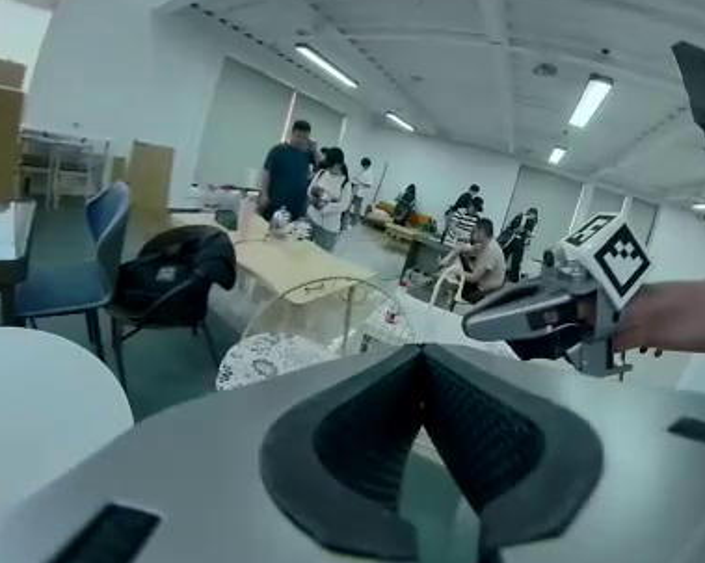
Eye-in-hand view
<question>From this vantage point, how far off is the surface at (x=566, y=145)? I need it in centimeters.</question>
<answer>Maybe 341.5 centimeters.</answer>
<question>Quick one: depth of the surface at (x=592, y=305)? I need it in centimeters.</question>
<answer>Close to 19.7 centimeters.</answer>
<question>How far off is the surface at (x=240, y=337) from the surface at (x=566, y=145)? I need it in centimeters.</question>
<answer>Straight line: 517.5 centimeters.</answer>
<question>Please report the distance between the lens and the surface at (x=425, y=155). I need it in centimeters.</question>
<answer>About 475.5 centimeters.</answer>
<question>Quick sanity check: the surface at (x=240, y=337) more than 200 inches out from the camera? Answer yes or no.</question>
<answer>No</answer>
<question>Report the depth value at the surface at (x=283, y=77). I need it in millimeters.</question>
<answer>I'd say 4154 millimeters.</answer>
